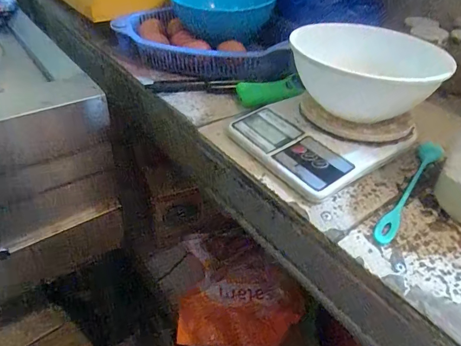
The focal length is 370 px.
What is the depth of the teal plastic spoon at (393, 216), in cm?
37.5
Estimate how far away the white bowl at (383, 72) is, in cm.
42.3
